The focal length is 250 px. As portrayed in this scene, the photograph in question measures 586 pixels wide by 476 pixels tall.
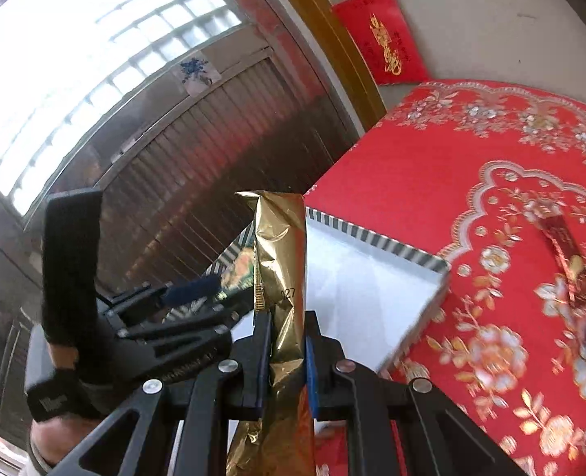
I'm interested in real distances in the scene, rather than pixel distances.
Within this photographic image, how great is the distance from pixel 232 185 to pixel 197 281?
0.35 metres

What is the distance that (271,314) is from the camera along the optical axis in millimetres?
120

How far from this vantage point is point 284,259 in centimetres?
13.5

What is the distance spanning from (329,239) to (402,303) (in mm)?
110

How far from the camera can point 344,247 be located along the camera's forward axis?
0.25 m

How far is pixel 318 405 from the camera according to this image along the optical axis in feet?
0.20

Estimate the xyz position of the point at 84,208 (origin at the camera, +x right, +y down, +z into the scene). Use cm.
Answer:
(-8.6, -1.4, 7.7)

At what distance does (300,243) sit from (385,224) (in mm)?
135

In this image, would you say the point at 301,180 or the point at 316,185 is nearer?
the point at 316,185

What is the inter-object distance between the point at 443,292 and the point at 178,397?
0.17 meters

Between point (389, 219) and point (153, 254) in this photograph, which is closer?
point (389, 219)

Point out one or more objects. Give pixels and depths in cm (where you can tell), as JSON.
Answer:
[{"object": "gold foil packet", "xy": [283, 253], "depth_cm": 13.7}, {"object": "dark red bar", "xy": [565, 245]}]

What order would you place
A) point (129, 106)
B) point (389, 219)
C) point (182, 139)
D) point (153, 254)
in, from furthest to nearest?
point (153, 254) → point (182, 139) → point (129, 106) → point (389, 219)

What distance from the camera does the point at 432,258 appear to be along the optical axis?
0.502ft

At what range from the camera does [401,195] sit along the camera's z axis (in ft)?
0.84

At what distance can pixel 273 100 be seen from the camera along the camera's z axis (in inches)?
19.69

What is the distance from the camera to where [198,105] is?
416mm

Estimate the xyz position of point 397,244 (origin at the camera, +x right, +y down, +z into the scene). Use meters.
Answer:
(0.078, 0.004, 0.176)
